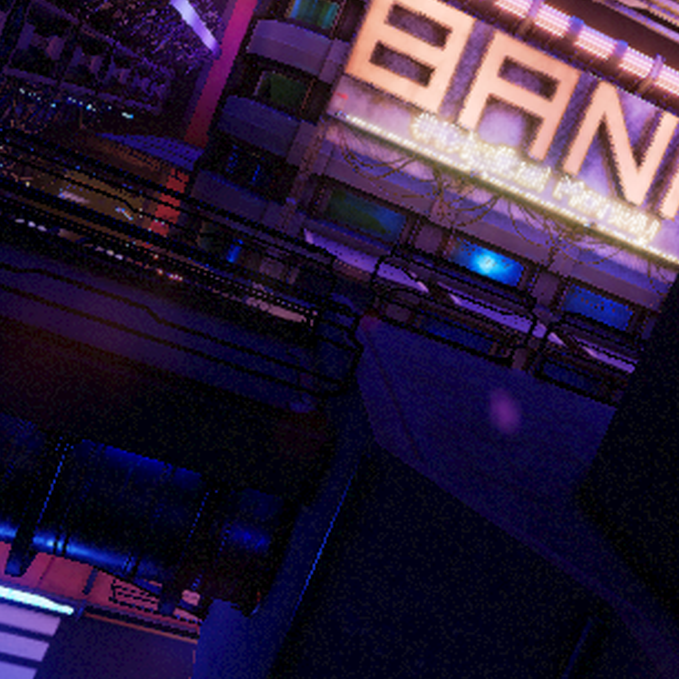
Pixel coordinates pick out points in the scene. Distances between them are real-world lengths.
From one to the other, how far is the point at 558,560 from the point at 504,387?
534 cm

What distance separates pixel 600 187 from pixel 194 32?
21.4m

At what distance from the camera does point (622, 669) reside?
14.1 feet

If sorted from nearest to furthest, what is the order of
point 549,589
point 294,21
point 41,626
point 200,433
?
point 549,589 → point 200,433 → point 41,626 → point 294,21

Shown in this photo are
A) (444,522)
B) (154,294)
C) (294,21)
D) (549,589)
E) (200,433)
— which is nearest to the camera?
(549,589)

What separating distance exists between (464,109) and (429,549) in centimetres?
1979

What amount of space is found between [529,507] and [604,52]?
22127 mm

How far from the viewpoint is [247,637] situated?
792cm

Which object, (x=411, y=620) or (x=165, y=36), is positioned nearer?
(x=411, y=620)

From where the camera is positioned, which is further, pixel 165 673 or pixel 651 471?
pixel 165 673

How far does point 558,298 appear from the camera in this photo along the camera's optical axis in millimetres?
26904

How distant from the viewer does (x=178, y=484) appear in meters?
7.59

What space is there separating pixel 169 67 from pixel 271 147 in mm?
23851

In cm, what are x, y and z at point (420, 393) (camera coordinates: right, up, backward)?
(94, -57, -807)

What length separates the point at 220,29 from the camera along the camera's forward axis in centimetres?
4227

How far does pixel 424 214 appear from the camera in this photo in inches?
992

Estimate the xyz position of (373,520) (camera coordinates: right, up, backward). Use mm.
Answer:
(295, -1366, -5713)

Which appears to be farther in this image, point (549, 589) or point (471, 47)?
point (471, 47)

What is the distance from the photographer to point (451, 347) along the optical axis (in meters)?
11.5

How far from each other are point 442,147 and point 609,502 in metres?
18.9

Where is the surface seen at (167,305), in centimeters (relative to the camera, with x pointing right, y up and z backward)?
(-229, 53, -996)

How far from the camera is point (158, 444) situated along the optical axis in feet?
22.8

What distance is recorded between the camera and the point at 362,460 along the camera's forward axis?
574 cm
